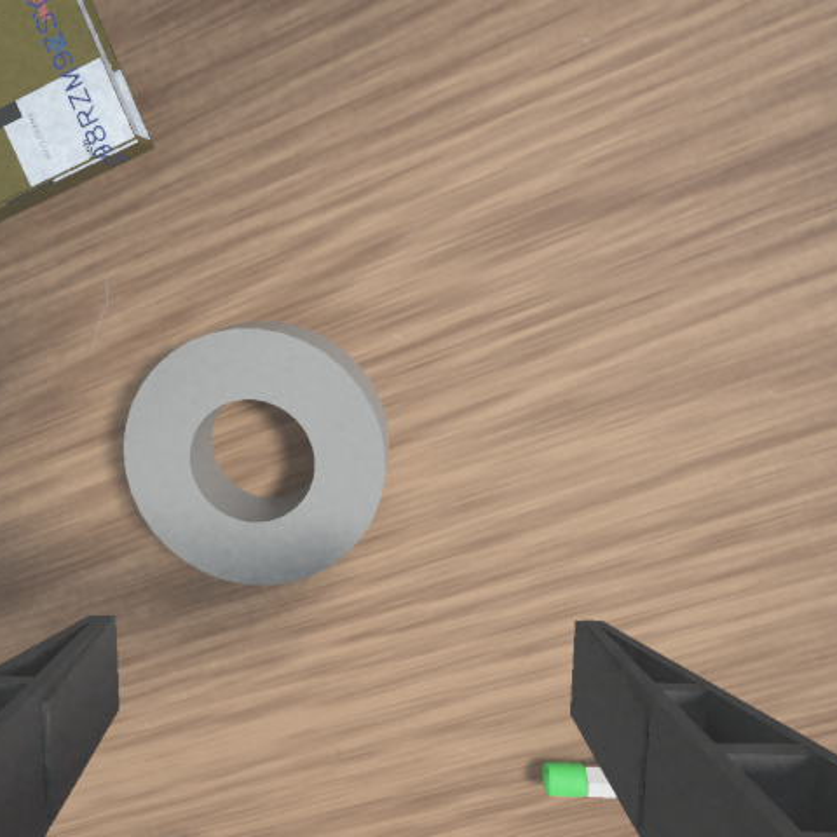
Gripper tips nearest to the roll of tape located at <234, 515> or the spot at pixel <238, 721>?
The hand is nearer to either the roll of tape located at <234, 515> or the spot at pixel <238, 721>, and that one is the roll of tape located at <234, 515>.
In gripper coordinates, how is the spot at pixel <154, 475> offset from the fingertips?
I can touch the spot at pixel <154, 475> with my fingertips by moving 4.9 centimetres left, 1.4 centimetres up and 7.4 centimetres forward.
